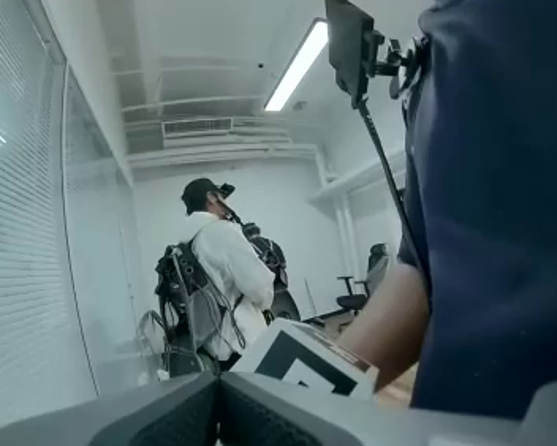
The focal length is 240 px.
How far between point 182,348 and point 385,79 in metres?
3.676

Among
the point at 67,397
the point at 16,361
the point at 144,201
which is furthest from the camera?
the point at 144,201

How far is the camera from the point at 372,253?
3.450 meters

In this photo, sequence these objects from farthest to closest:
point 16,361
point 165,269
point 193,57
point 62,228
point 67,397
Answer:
point 193,57 → point 165,269 → point 62,228 → point 67,397 → point 16,361

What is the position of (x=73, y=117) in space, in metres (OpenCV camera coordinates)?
(-0.989, -0.581, 0.883)

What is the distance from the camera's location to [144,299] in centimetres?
227.0

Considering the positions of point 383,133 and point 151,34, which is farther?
point 383,133

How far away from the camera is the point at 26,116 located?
0.464 meters

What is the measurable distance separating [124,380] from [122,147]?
240.7 centimetres

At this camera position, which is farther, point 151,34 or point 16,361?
point 151,34

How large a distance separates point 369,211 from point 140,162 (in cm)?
331.6

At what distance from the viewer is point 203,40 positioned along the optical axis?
83.05 inches

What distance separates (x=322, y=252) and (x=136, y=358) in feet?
10.356

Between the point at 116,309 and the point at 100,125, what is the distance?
1344mm

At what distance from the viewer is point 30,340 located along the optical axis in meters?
0.339

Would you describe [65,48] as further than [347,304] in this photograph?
No

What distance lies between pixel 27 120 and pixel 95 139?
3.146 ft

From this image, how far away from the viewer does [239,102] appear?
3.161 m

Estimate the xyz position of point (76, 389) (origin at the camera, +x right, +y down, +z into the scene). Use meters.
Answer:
(-0.615, 0.542, 0.471)

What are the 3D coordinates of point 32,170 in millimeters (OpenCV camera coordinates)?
(-745, -197, 491)

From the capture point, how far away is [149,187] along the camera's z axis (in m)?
3.003

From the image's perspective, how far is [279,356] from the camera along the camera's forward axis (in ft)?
0.435

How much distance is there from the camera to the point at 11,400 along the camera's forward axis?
0.678 feet
